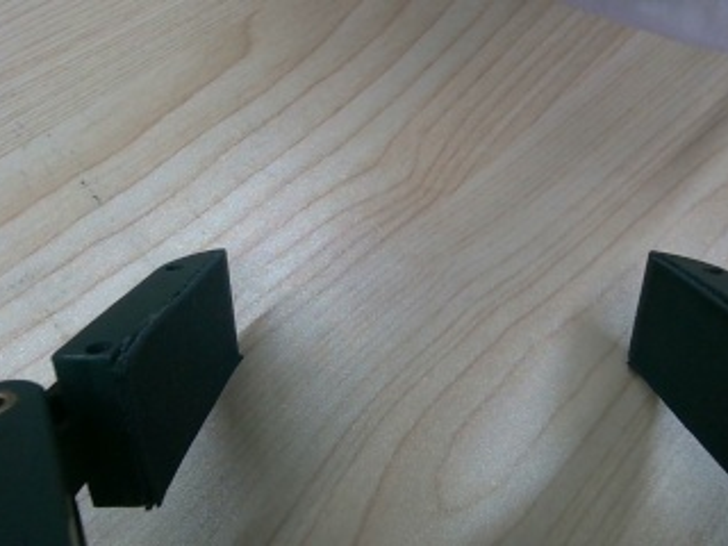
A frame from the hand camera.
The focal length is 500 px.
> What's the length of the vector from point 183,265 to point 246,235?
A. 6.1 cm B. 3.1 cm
B
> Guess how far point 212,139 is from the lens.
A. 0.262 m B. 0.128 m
B
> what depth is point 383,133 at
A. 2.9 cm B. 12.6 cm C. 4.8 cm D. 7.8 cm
B
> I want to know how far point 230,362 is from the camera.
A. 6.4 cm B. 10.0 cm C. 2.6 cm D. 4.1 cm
B
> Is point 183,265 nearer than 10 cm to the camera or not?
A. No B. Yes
B
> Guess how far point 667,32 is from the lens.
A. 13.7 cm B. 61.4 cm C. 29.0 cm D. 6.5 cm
A
